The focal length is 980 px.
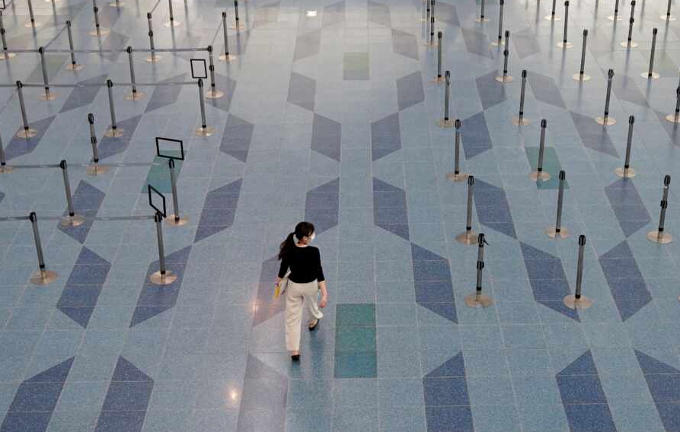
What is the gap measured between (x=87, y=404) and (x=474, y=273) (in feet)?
12.1

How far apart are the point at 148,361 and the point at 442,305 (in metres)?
2.62

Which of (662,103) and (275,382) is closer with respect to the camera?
(275,382)

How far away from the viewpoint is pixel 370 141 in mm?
11875

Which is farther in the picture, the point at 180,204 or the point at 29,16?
the point at 29,16

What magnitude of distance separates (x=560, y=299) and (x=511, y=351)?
942 mm

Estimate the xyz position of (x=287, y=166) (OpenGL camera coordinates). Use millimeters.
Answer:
(-603, 566, -11319)

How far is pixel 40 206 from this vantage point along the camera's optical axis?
10603mm

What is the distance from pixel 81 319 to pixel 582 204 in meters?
5.21

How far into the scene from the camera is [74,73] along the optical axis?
13936mm

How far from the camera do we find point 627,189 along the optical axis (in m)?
10.6

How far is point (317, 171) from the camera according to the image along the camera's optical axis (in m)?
11.2

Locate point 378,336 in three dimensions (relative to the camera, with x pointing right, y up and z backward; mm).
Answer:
(337, -1040, -8480)

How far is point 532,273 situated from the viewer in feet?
30.4

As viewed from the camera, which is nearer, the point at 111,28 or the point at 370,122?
the point at 370,122

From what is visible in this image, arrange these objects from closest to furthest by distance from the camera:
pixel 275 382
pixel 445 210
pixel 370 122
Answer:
pixel 275 382
pixel 445 210
pixel 370 122

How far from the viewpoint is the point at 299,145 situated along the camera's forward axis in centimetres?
1180

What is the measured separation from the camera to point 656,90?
1288 centimetres

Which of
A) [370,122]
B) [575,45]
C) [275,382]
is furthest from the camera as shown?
[575,45]

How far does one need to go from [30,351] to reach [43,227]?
2.13 metres

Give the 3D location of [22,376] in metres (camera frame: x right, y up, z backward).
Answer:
(-2.58, -1.30, -8.12)

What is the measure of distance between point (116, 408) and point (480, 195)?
15.3 ft

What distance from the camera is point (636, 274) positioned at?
919cm
